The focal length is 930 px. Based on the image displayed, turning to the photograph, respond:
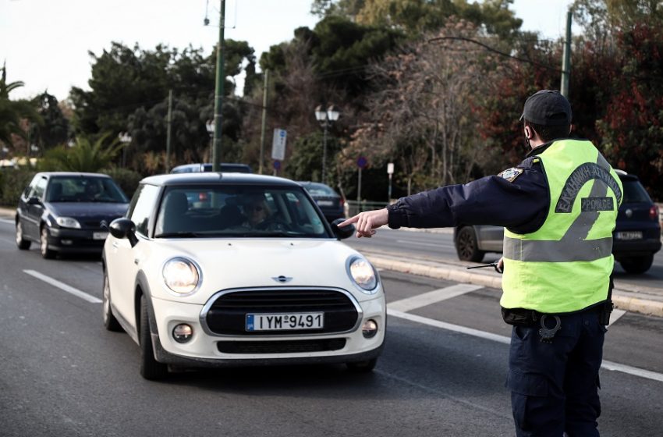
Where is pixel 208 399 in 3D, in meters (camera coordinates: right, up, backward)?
(-0.78, -1.16, -5.95)

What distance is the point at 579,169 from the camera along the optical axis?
3541mm

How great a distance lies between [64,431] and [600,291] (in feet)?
10.2

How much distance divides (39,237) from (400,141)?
2832cm

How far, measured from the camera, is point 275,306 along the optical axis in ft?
20.1

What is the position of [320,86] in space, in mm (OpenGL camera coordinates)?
(-716, 8374, -59125)

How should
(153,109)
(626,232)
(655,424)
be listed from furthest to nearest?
(153,109)
(626,232)
(655,424)

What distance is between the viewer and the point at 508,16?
65.2 metres

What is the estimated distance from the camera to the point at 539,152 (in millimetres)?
3574

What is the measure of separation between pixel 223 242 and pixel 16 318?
10.6 ft

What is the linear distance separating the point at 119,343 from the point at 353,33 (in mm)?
54503

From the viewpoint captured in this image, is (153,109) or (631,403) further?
(153,109)

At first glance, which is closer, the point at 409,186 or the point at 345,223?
the point at 345,223

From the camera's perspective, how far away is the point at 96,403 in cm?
580

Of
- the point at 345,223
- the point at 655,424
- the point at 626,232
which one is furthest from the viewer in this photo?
the point at 626,232

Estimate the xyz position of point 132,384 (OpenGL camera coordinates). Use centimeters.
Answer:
(-136, -113, -636)

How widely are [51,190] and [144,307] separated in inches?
445

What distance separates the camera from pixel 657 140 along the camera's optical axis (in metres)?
29.1

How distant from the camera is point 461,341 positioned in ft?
27.2

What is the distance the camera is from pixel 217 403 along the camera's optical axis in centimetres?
585

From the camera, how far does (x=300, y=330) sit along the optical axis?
6.12m

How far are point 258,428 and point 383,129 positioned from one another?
38455 millimetres
